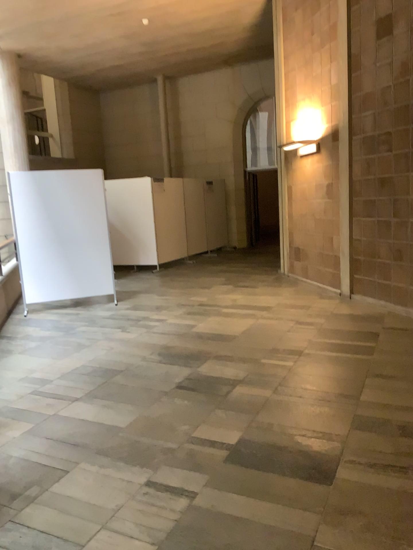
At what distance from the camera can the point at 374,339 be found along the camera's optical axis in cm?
436

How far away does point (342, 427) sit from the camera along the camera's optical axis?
283cm

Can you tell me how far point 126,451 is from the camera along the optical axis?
270cm

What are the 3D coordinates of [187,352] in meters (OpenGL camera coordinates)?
(-0.19, -0.76, -4.37)

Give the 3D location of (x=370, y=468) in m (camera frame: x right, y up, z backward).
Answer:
(0.86, -1.03, -2.41)

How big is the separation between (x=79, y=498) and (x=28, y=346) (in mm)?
2758

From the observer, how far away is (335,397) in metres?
3.24

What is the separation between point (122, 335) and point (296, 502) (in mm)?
3111

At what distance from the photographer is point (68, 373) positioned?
396cm

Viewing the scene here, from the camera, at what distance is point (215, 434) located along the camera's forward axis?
284 cm

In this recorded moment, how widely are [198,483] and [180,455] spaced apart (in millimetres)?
287

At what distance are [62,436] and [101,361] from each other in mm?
1328

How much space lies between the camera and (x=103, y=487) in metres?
2.37

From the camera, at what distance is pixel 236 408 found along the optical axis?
317cm

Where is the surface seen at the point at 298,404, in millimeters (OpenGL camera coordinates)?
(638, -909, -3182)

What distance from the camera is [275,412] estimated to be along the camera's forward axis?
308 cm

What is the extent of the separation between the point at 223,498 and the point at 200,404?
1052 millimetres
